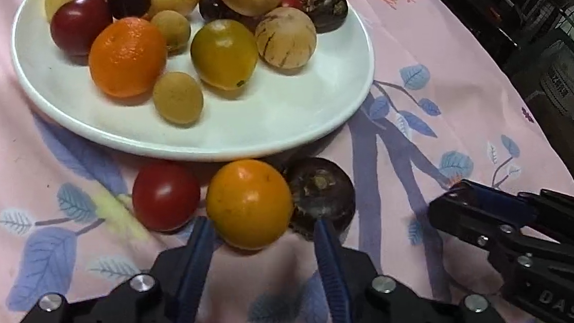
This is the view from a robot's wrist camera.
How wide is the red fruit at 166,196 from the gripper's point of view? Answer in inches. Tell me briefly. Best guess: 1.2 inches.
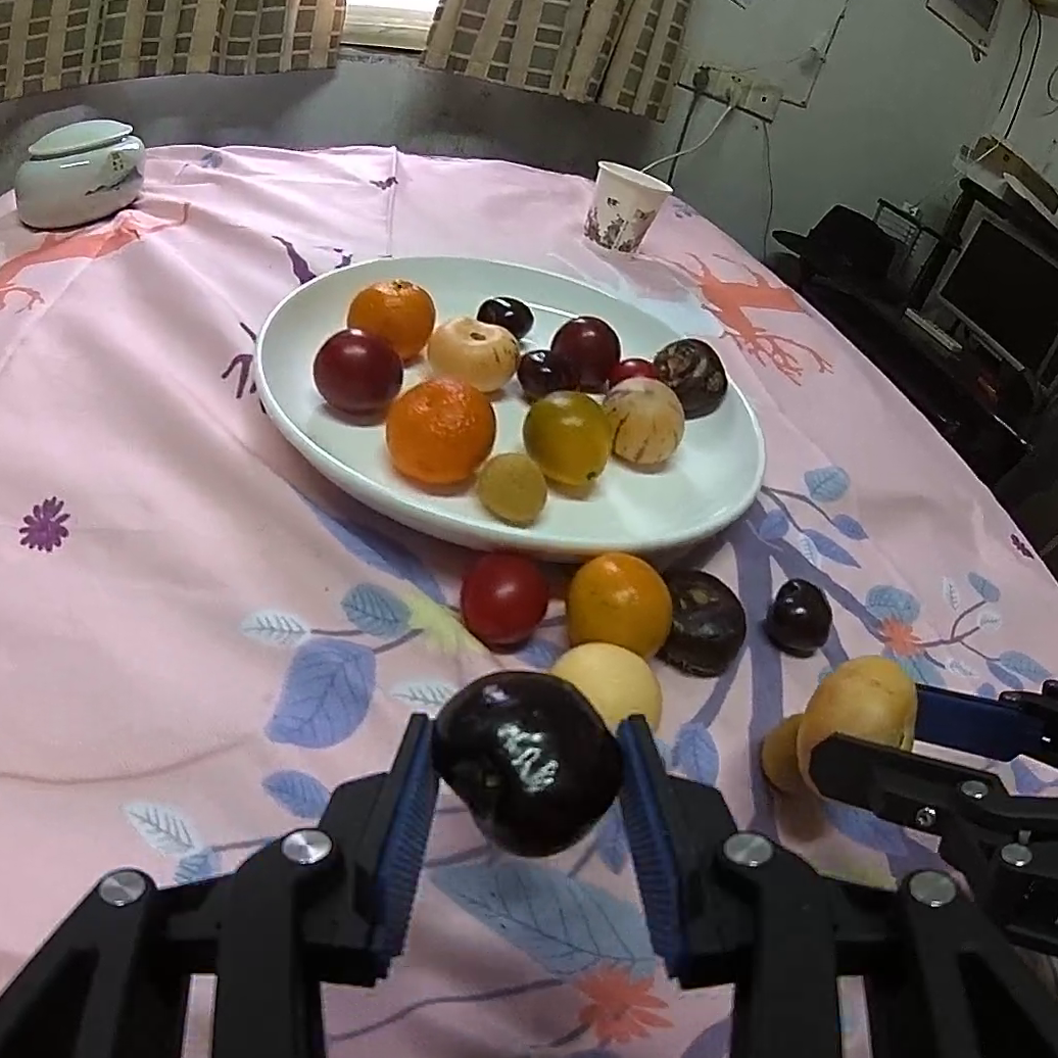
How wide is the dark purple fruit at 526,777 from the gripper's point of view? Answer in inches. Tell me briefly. Best guess: 1.1 inches.
